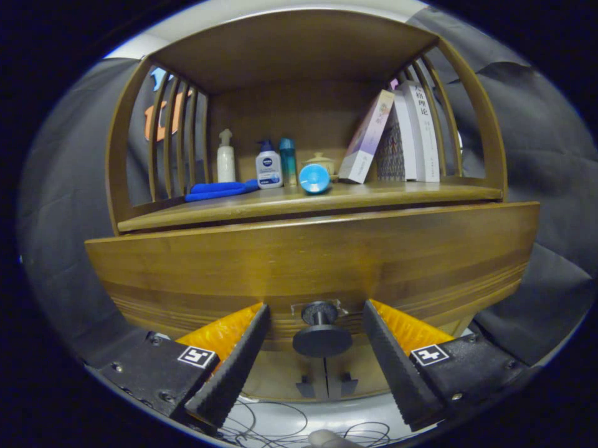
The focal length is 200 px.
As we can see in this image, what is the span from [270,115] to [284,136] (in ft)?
0.28

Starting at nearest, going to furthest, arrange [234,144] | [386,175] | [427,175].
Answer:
1. [427,175]
2. [386,175]
3. [234,144]

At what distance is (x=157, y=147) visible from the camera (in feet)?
0.92

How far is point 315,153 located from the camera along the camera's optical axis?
17.66 inches

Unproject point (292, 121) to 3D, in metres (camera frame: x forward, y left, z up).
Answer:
(0.466, 0.023, 0.313)

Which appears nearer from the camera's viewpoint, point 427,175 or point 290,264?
point 290,264

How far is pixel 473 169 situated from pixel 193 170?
102.9 centimetres

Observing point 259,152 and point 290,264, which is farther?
point 259,152

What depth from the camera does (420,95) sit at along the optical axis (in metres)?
0.26

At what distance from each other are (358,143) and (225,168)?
31.9 centimetres

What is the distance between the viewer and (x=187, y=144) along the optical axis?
379 mm

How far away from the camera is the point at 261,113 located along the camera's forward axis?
18.09 inches

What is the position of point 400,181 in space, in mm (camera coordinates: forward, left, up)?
(355, -201, 99)

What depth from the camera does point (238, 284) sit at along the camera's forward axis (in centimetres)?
14.3

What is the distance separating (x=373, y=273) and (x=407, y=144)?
33.3cm

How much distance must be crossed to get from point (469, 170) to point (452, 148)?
2.012 feet

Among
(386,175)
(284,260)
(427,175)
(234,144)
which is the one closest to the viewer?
(284,260)

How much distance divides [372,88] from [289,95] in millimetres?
245

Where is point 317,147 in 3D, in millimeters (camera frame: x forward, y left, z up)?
(484, -44, 227)

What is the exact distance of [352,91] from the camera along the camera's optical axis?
1.417 ft

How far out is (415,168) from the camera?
336 millimetres

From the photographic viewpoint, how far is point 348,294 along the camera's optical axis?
142 millimetres

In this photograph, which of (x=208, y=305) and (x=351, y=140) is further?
(x=351, y=140)
